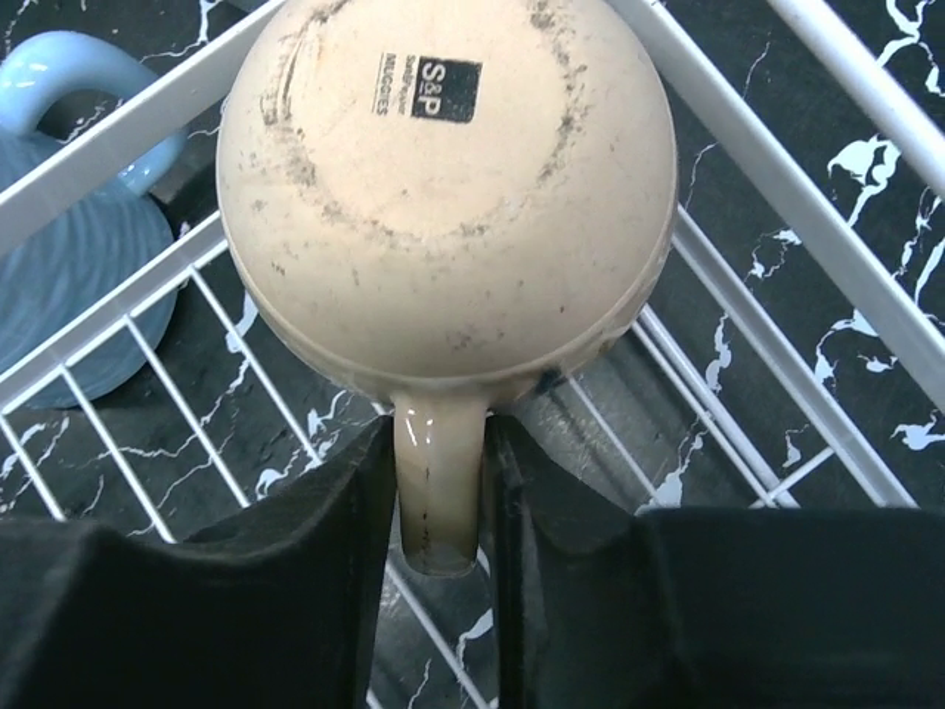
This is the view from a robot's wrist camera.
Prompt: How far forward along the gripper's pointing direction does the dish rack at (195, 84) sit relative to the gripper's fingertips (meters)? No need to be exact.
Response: 0.05 meters.

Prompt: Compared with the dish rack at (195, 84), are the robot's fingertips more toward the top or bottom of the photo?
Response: Bottom.

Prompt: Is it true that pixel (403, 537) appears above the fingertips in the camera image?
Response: No.

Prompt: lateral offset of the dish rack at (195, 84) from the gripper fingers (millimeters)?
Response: 54 millimeters to the left.

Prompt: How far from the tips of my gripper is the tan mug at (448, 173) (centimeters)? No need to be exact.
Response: 7 centimeters.

